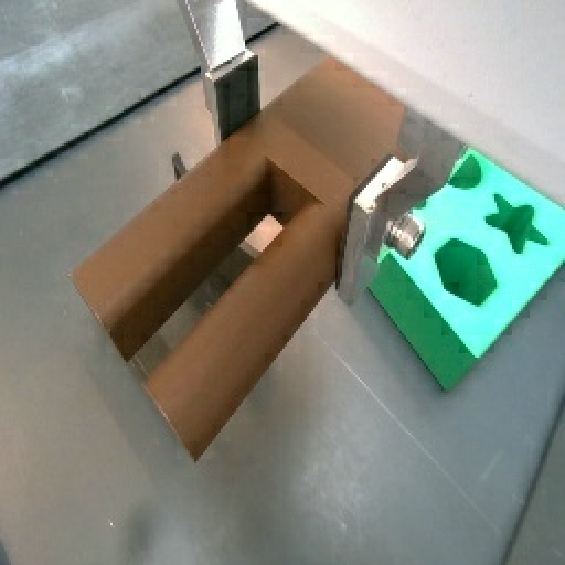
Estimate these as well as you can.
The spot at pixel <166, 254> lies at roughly 5 in from the camera.
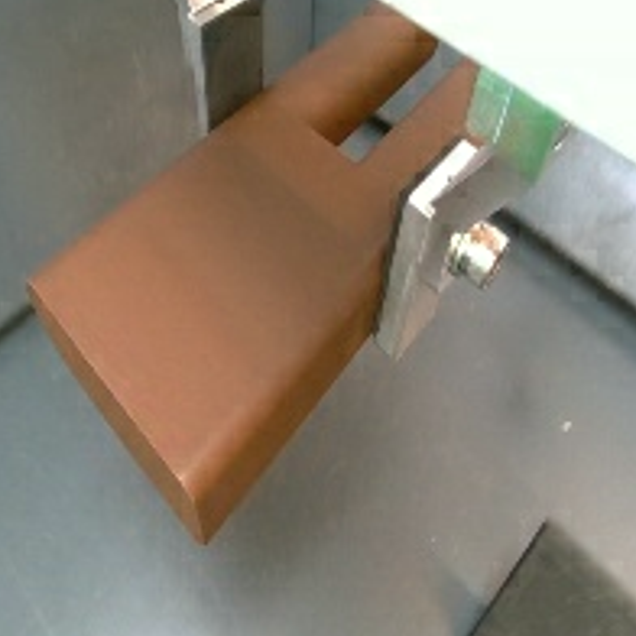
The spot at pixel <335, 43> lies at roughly 7 in from the camera.
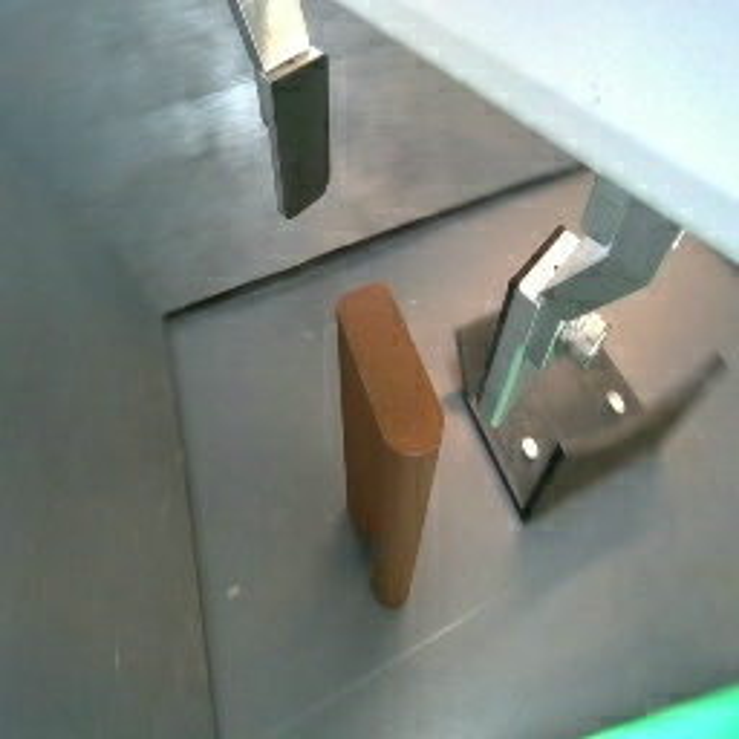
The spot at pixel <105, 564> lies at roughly 9 in from the camera.
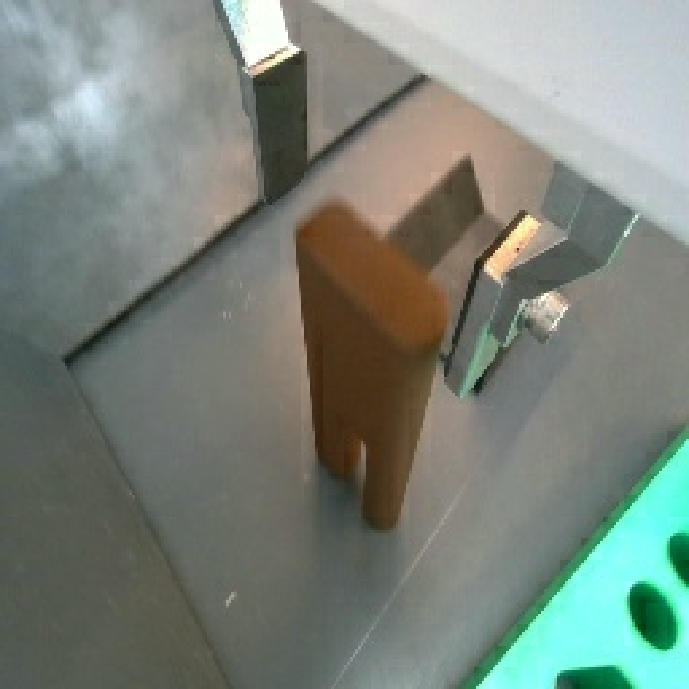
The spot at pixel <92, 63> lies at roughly 12 in from the camera.
